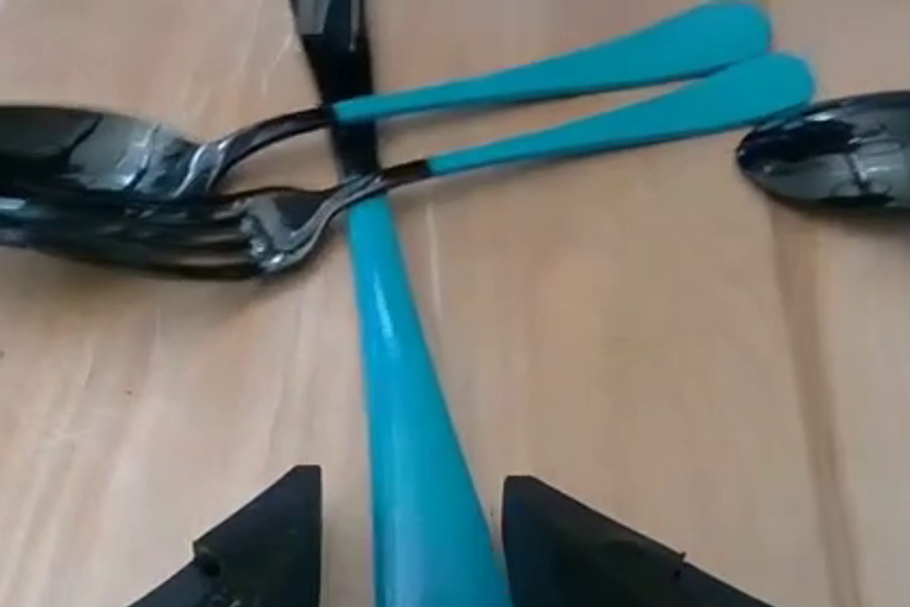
**is the gripper right of the light-blue handle at pixel (713, 35)**
No.

**Tell me if the tool tip is pointed at the fork with no more than 3.4 centimeters of miss.**
No.

**Is the gap between the fingertips and the spoon at pixel (904, 151) smaller than 18 centimeters?**
Yes.

**Along the approach direction, how far must the gripper still advance to reach the fork? No need to be exact.**
The fork: 4 centimeters.

**What's the camera's distance to the light-blue handle at pixel (713, 35)? No need to be exact.**
Somewhere near 17 centimeters.

**Where is the light-blue handle at pixel (713, 35) vertically relative to where my hand is pointing, in the wrist camera image? No need to be exact.**
Estimate: 8 centimeters up.

